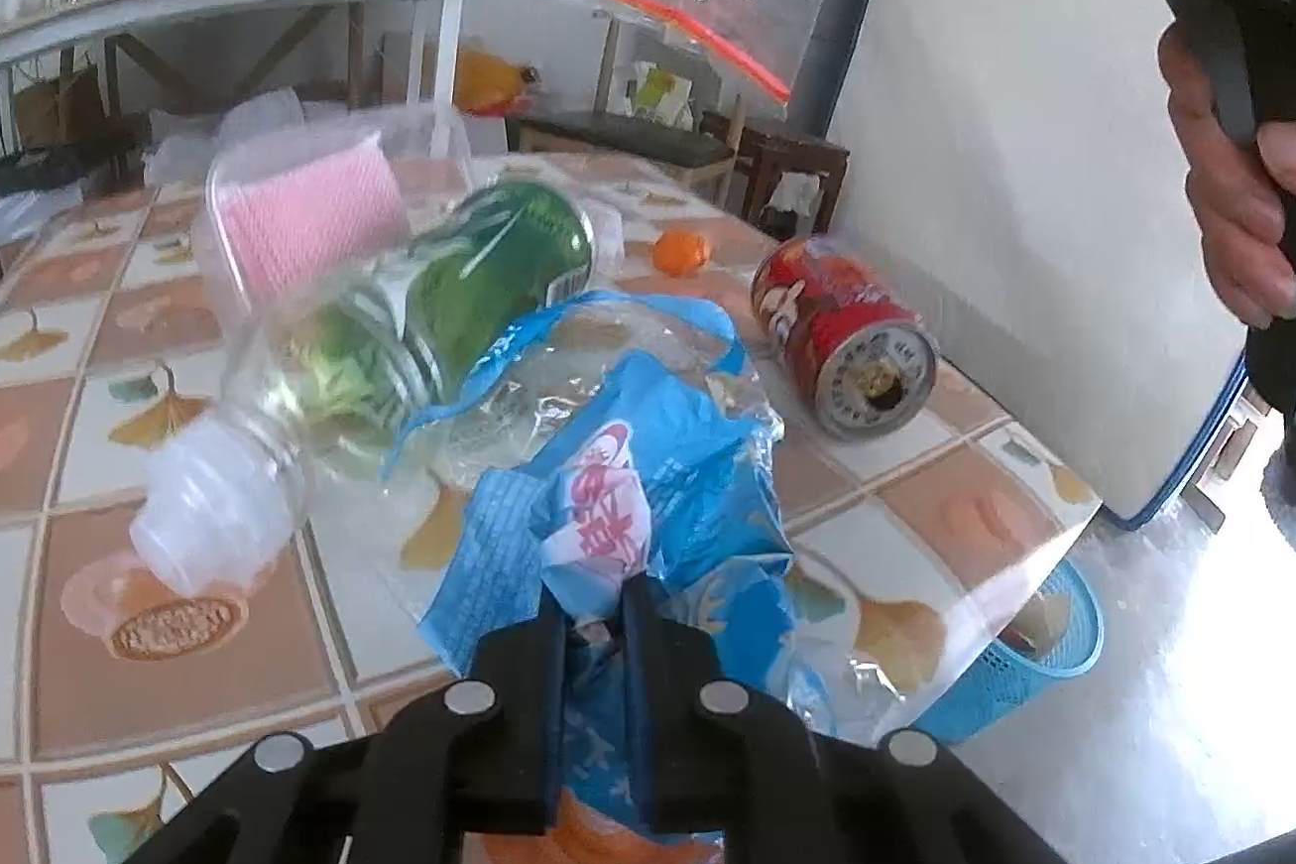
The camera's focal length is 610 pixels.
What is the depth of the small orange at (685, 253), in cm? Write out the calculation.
True span ≈ 4.0 cm
Edges: (650, 253), (712, 253)
Span in the image = 712 − 650 = 62 px
Distance from the camera = focal length × true span / span in the image = 610 × 4.0 / 62 = 39.4 cm
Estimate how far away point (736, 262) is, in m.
0.41
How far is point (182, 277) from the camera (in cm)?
30.4
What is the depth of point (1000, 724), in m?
0.64
